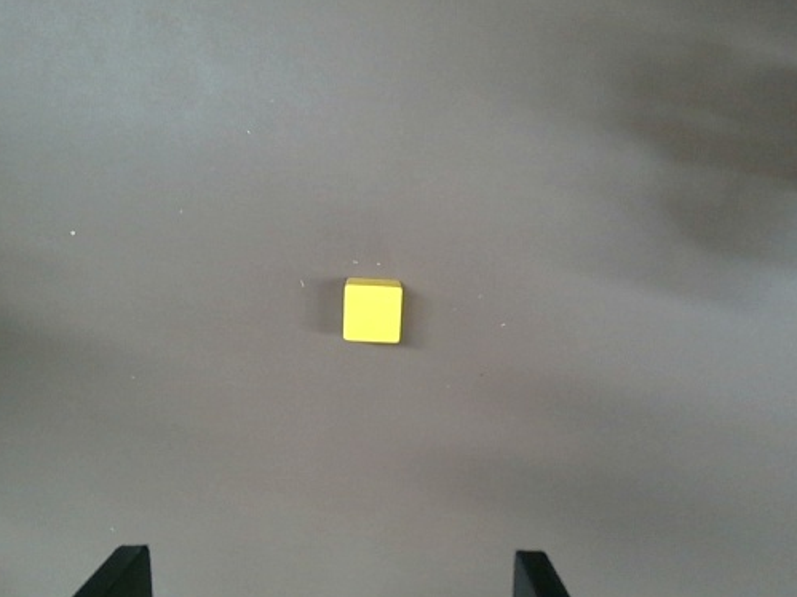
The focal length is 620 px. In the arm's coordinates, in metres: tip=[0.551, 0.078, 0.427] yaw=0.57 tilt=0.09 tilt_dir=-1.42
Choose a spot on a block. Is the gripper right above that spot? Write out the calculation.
Block: pixel (372, 302)
Spot straight below the gripper: (377, 324)
Offset right in the image ≈ -0.003 m
Offset up in the image ≈ 0.019 m
Image right, in the arm's axes = (cos(yaw), sin(yaw)) = (cos(0.57), sin(0.57)) = (0.842, 0.540)
Image up, in the arm's axes = (-sin(yaw), cos(yaw)) = (-0.540, 0.842)
Move = offset right · image right + offset up · image up = -0.003 · (0.842, 0.540) + 0.019 · (-0.540, 0.842) = (-0.013, 0.014) m
New position = tip + move = (0.551, 0.078) + (-0.013, 0.014) = (0.538, 0.092) m
Length of the move = √((-0.013)² + 0.014²) = 0.019 m
Lined up (within 0.02 m)? 0.019 < 0.02, so yes
